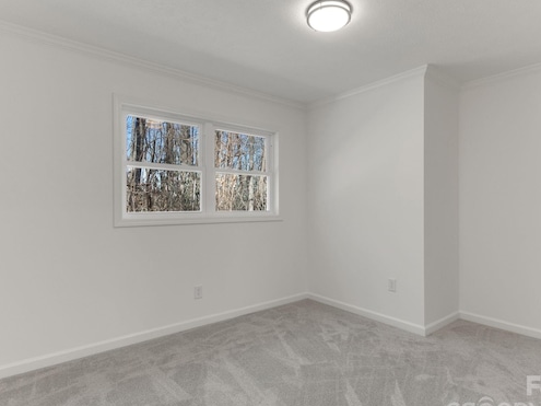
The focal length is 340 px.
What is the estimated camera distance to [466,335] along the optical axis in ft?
9.81

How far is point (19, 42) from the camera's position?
2.57 m

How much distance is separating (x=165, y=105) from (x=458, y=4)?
8.07ft

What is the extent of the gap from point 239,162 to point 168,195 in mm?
924

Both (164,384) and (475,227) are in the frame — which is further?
(475,227)

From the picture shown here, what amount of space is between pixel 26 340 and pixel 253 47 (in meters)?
2.80

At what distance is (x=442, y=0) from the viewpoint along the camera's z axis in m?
2.05

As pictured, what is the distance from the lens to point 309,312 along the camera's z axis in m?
3.75

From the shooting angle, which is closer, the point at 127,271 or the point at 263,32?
the point at 263,32

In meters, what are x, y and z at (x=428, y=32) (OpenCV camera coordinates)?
(1.16, -1.25, 2.43)

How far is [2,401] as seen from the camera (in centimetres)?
219

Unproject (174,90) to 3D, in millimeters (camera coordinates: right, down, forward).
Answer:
(-903, -1064, 3277)

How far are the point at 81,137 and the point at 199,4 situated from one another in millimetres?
1426

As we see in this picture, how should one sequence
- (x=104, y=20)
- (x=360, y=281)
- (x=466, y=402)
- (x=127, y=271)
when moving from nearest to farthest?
1. (x=466, y=402)
2. (x=104, y=20)
3. (x=127, y=271)
4. (x=360, y=281)

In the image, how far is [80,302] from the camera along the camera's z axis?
2.78 meters

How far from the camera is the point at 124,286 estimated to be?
2.99 meters

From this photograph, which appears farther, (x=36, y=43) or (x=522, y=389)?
(x=36, y=43)

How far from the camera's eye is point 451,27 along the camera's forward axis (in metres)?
2.36

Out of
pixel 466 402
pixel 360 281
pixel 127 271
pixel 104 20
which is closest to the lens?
pixel 466 402

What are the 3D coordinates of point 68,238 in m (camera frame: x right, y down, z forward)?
(-1.57, 0.28, 2.74)

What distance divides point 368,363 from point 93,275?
7.53 feet

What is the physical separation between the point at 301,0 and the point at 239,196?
7.31ft

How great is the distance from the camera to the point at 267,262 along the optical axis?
3.95 meters
